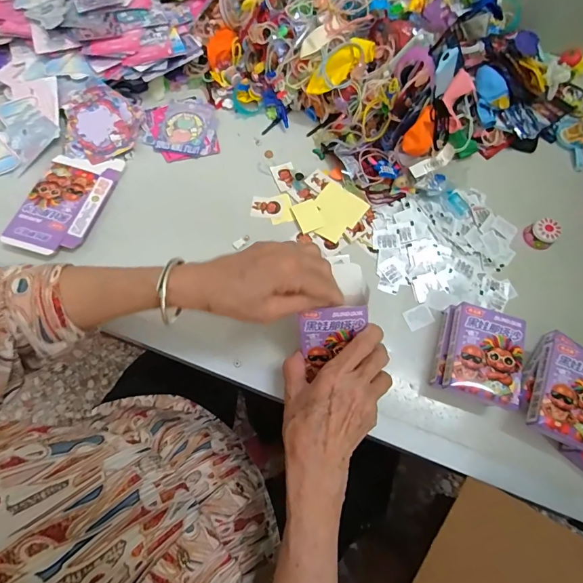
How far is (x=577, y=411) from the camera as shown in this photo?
359 mm

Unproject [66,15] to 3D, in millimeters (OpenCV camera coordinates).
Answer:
(-306, -376, 511)

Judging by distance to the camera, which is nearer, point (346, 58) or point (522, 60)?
point (346, 58)

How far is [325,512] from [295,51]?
0.53m

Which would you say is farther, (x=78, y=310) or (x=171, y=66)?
(x=171, y=66)

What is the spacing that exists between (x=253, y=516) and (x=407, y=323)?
26.6 cm

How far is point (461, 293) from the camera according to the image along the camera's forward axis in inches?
17.40

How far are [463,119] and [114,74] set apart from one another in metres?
0.46

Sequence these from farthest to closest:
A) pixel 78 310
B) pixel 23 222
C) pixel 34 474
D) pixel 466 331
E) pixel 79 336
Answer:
pixel 23 222
pixel 466 331
pixel 79 336
pixel 78 310
pixel 34 474

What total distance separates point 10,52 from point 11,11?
65 mm

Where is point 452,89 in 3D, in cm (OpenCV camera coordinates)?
(19.9, -24.9, 46.5)

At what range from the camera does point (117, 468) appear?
0.926 feet

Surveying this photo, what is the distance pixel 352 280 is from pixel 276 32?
1.226 feet

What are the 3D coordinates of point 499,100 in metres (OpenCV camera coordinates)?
(0.274, -0.252, 0.496)

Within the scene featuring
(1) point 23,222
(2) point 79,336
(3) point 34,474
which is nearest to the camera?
(3) point 34,474

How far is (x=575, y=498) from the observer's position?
37.5 centimetres

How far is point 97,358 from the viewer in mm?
1038

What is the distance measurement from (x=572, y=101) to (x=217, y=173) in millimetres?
501

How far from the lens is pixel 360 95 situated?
1.553 ft

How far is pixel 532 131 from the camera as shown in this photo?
50.5 centimetres

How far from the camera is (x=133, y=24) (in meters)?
0.52

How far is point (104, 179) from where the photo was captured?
47.1 cm

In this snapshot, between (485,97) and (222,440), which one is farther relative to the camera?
(485,97)
